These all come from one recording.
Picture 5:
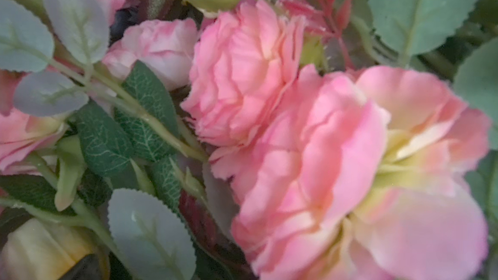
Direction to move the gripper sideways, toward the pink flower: left.
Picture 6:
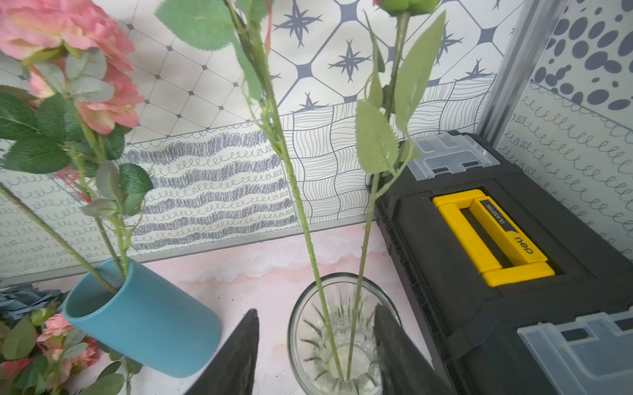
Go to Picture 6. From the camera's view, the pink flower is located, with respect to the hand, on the left.
